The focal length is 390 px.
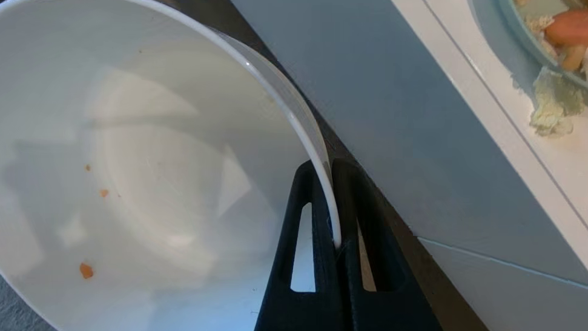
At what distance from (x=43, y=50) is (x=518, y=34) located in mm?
255

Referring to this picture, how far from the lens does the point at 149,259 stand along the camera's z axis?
0.171 metres

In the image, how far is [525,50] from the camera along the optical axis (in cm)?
26.1

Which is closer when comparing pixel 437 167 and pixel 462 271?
pixel 437 167

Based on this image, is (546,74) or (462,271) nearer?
(546,74)

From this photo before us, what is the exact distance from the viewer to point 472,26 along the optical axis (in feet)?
0.847

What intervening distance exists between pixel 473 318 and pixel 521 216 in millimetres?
475

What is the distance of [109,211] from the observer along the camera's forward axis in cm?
16.8

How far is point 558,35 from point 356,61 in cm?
15.5

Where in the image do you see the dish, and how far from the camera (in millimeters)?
[114, 189], 169 millimeters

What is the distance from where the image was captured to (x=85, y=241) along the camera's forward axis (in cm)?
15.8

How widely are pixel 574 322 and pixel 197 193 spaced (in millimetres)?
354

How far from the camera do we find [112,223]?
16.8 centimetres

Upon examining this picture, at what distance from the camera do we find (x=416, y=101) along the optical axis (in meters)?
0.310

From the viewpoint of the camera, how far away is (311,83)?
0.493 m

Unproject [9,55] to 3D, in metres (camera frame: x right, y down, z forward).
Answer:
(-0.084, -0.033, 0.117)

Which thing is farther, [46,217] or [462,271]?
[462,271]

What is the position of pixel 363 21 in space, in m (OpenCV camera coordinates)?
(0.052, -0.109, 0.300)
